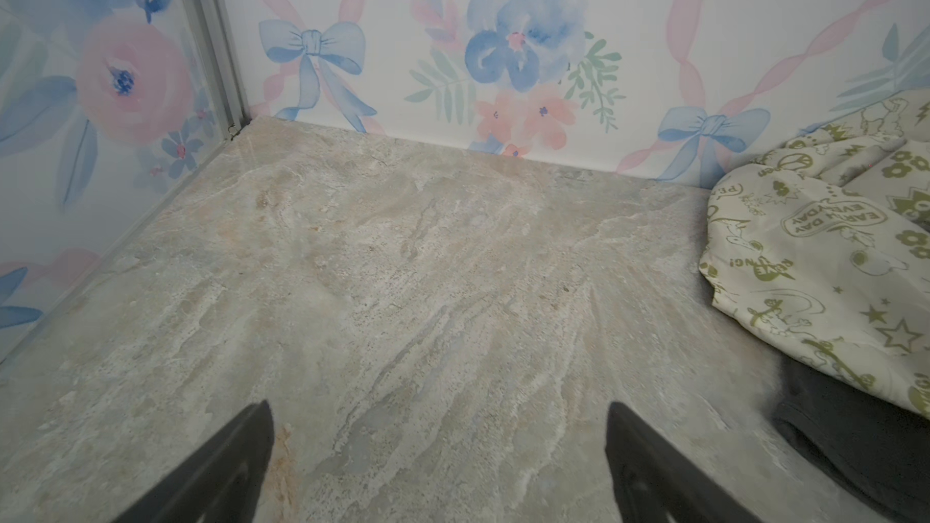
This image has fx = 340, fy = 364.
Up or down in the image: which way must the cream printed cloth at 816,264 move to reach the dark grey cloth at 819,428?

down

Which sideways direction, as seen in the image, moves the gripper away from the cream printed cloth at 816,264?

left

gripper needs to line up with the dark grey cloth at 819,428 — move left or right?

right

